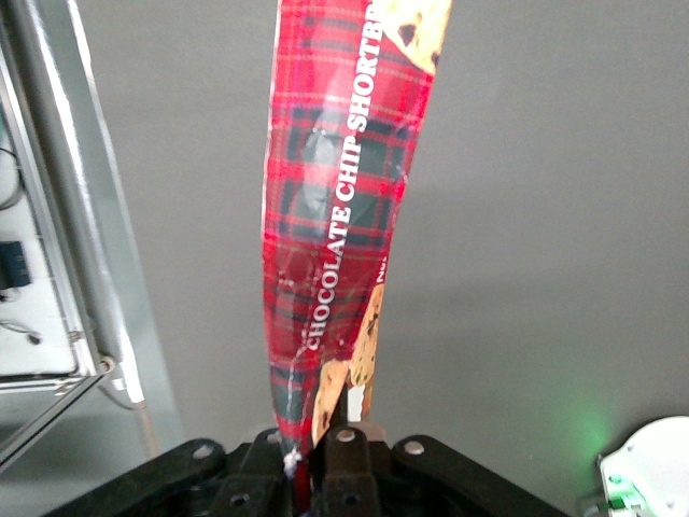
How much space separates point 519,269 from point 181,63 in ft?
1.508

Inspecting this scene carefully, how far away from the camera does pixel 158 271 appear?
1.730ft

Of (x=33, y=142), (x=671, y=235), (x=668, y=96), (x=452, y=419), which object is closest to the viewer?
(x=668, y=96)

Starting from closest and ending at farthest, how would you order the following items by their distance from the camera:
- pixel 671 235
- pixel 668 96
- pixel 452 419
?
pixel 668 96, pixel 671 235, pixel 452 419

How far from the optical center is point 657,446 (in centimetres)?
52.8

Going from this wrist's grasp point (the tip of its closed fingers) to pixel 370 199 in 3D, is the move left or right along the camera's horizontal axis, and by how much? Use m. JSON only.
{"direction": "right", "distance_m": 0.018}

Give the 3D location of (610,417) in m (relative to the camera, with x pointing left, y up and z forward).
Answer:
(-0.355, -0.207, 0.560)

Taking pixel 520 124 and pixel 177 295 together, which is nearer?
pixel 520 124

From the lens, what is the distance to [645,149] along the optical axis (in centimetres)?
46.7

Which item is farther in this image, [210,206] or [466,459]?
[210,206]

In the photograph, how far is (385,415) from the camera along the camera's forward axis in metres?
0.573

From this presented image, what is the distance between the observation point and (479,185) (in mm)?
485

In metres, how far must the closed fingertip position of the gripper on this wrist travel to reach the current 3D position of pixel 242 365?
0.425

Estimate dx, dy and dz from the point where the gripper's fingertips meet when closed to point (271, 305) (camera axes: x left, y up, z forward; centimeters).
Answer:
(0.7, 4.2, -5.6)

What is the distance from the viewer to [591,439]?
57.1 cm

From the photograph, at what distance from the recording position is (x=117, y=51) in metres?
0.459

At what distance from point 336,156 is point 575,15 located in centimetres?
47.5

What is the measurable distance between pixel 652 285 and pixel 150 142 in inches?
24.73

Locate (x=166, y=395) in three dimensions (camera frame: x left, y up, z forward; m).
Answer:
(0.253, -0.183, 0.579)

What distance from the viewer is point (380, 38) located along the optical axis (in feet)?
0.313

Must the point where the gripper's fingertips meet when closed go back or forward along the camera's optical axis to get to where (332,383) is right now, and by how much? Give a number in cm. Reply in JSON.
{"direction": "back", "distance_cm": 4.1}

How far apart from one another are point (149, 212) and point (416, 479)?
49.5 cm

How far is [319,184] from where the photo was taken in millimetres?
100

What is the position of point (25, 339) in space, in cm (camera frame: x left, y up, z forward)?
(99.9, -23.4, 128.7)

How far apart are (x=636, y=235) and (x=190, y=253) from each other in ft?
1.775

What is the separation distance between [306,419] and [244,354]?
0.463m

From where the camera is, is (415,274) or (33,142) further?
(33,142)
